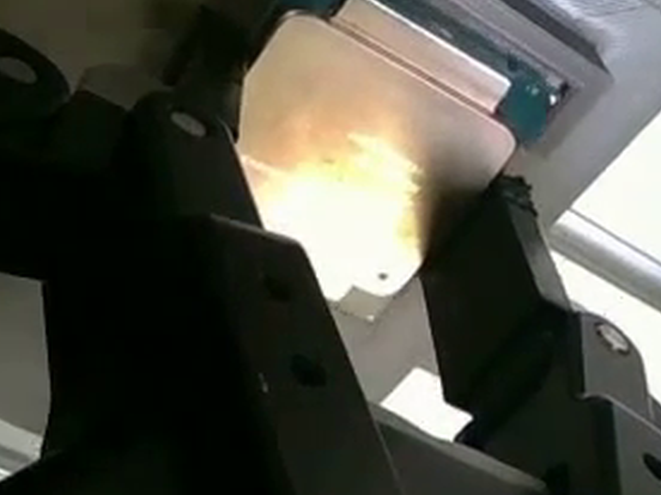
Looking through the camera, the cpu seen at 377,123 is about 14.1 cm away.
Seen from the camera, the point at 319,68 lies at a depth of 13.6 cm.
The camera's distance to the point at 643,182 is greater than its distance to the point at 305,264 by 8.4 cm.
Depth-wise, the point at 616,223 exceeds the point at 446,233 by 3.3 cm.
